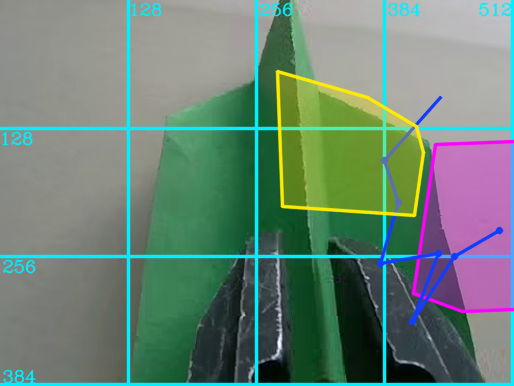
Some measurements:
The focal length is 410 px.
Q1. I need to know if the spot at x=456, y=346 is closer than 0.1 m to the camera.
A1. yes

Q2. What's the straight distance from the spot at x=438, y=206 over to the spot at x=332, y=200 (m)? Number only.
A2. 0.035

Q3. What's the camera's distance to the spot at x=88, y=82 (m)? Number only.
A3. 0.141

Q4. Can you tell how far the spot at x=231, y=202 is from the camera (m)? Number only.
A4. 0.119

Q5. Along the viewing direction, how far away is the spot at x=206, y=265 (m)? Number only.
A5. 0.111

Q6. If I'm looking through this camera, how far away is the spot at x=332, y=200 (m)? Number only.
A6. 0.127

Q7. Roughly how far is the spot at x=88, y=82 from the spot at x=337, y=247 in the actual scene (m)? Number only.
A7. 0.104

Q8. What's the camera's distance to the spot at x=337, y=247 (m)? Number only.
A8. 0.089

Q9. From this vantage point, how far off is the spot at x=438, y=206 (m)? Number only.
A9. 0.127

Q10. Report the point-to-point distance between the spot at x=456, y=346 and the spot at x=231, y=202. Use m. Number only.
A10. 0.073

